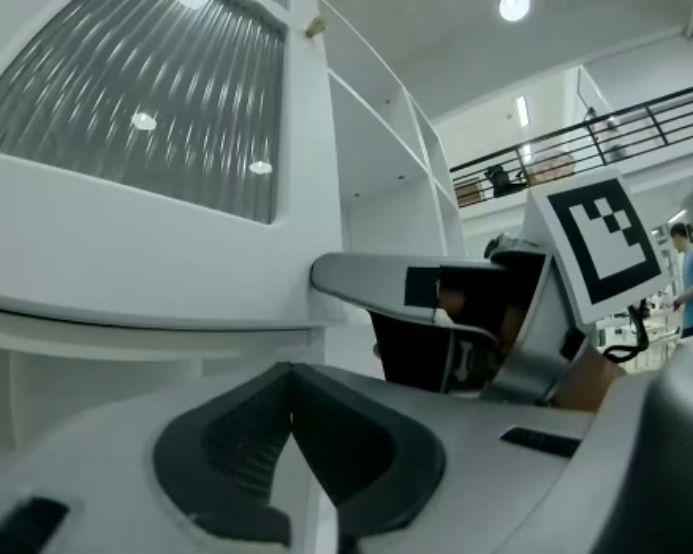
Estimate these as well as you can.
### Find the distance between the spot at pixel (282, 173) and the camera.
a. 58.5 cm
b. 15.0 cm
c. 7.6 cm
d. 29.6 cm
b.

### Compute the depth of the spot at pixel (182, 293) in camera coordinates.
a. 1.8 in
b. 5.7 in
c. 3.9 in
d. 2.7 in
c.

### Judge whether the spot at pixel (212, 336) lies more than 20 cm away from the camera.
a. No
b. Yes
a.

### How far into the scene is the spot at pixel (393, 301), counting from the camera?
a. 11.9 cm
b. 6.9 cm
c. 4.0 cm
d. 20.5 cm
a.

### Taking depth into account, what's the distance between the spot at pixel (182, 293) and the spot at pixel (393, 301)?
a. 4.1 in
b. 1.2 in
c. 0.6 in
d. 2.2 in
a.

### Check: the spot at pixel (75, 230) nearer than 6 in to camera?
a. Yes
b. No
a.

